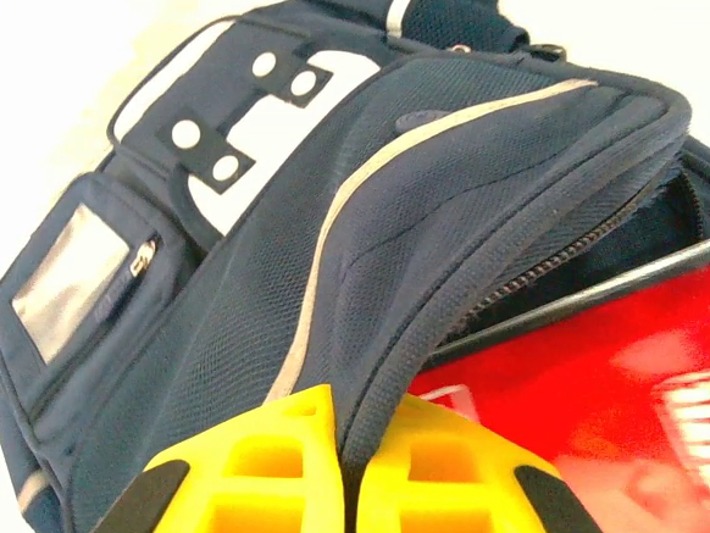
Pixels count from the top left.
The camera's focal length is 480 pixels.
Tell me the distance from the camera to the spot at pixel <423, 444>.
Answer:
7.1 centimeters
In this picture, how far from the camera is the spot at pixel <314, 457>?
Answer:
6.6 centimeters
I want the one farther from the camera, the spot at pixel <436, 294> or the spot at pixel <619, 256>.
Answer:
The spot at pixel <619, 256>
